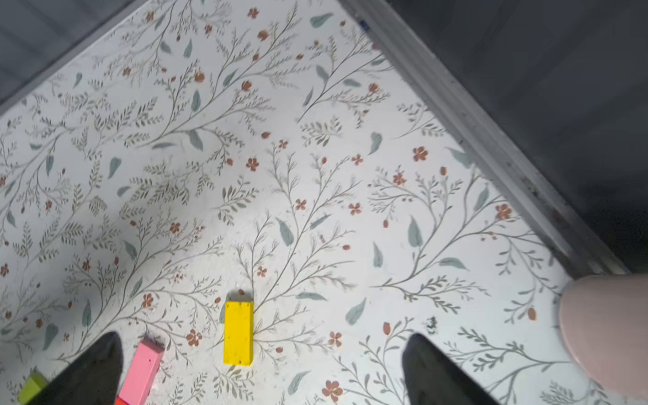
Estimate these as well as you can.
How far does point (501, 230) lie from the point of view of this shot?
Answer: 0.362 m
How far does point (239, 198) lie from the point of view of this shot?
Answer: 0.379 m
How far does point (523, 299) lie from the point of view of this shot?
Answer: 0.352 m
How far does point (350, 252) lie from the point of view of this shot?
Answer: 0.364 m
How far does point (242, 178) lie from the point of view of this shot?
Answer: 0.383 m
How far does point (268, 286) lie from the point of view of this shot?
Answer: 0.363 m
